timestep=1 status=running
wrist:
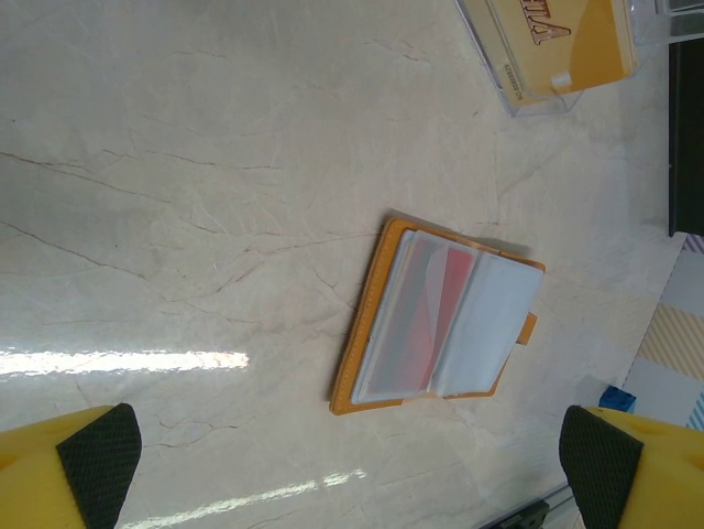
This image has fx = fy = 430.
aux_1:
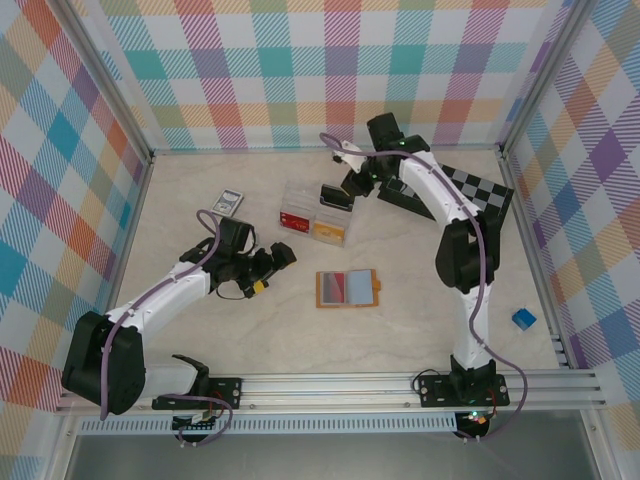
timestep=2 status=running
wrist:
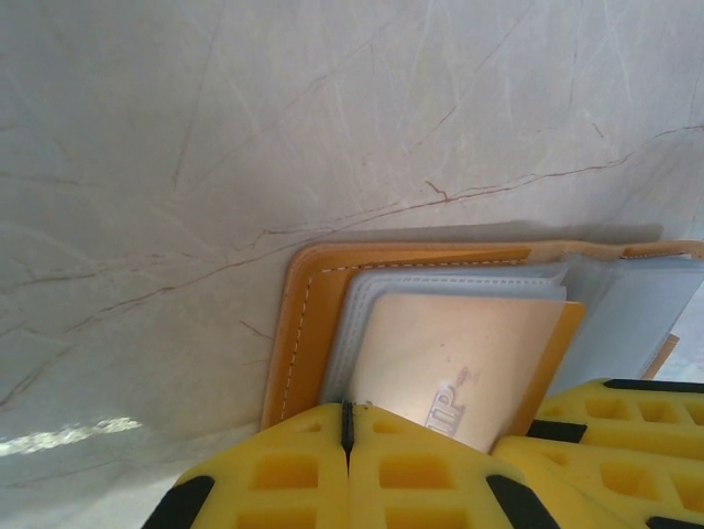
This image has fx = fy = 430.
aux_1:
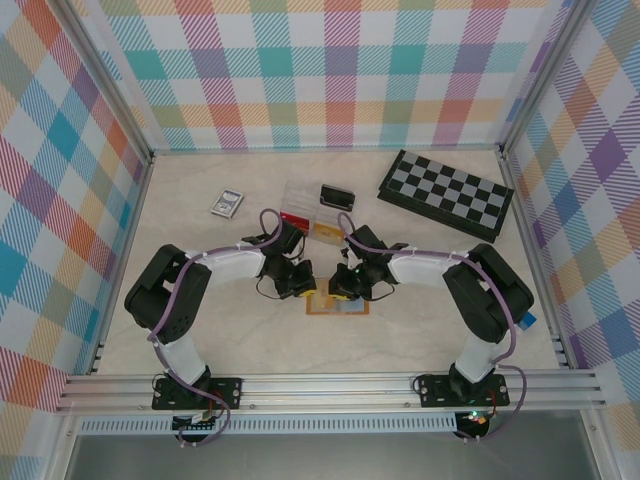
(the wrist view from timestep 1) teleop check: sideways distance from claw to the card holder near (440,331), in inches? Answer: 2.2 to the right
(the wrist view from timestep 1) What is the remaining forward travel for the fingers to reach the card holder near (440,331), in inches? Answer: 5.6
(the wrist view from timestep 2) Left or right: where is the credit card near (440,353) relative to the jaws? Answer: right
